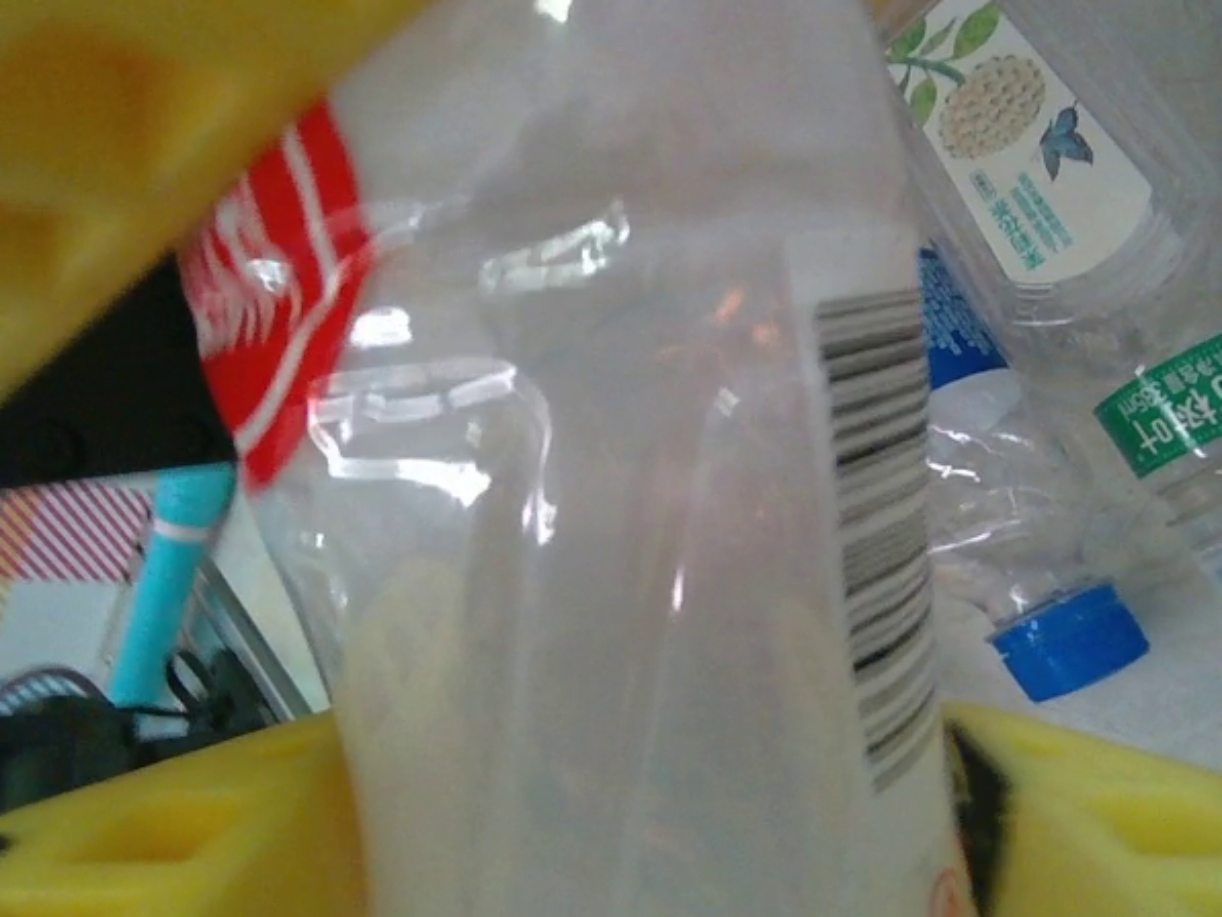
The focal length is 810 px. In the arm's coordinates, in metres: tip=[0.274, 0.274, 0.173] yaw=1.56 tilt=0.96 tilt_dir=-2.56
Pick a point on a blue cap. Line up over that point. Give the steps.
Blue cap: at (1077, 639)
Going straight down, the gripper lands at: (659, 745)
Offset right in the image ≈ 0.020 m
Offset up in the image ≈ 0.014 m
Image right, in the arm's axes = (cos(yaw), sin(yaw)) = (cos(1.56), sin(1.56)) = (0.011, 1.000)
Image up, in the arm's axes = (-sin(yaw), cos(yaw)) = (-1.000, 0.011)
Move = offset right × image right + offset up × image up = 0.020 × (0.011, 1.000) + 0.014 × (-1.000, 0.011) = (-0.014, 0.020) m
Target = tip + move = (0.274, 0.274) + (-0.014, 0.020) = (0.260, 0.294) m
Distance to move = √((-0.014)² + 0.020²) = 0.024 m
Lined up already (within 0.02 m)? 0.024 ≥ 0.02, so no
